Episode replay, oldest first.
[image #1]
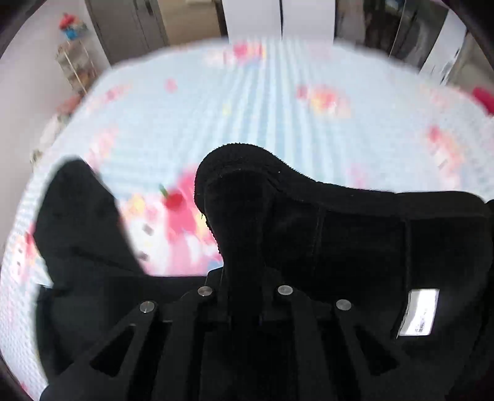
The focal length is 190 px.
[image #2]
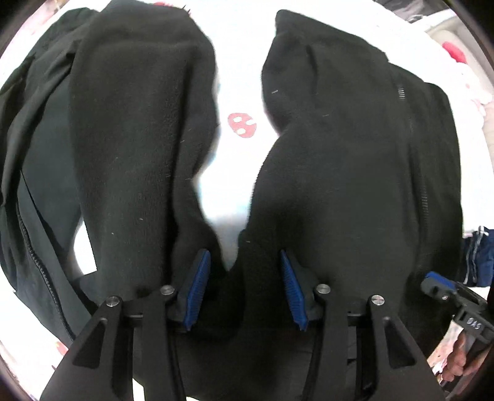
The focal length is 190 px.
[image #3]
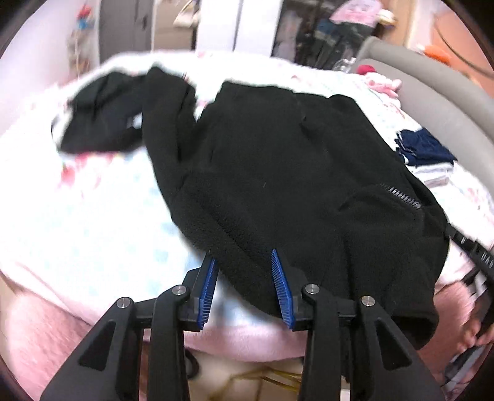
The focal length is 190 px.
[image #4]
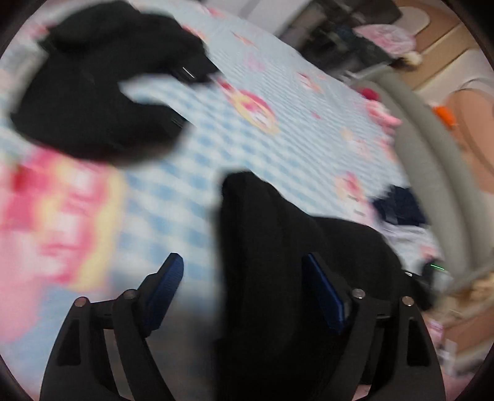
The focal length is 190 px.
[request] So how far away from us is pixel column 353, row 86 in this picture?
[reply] 114.3 cm
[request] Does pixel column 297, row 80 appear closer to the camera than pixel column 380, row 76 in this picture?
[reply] yes
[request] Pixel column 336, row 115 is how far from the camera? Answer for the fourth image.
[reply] 64.1 cm
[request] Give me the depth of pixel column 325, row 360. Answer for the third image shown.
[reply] 4.0 cm
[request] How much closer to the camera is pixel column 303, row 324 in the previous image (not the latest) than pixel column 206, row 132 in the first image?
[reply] 23.6 cm
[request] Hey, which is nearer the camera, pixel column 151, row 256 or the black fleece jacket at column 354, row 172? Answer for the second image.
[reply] pixel column 151, row 256
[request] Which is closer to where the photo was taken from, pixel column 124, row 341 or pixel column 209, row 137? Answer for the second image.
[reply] pixel column 124, row 341
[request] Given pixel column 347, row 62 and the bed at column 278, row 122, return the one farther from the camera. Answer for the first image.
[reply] pixel column 347, row 62
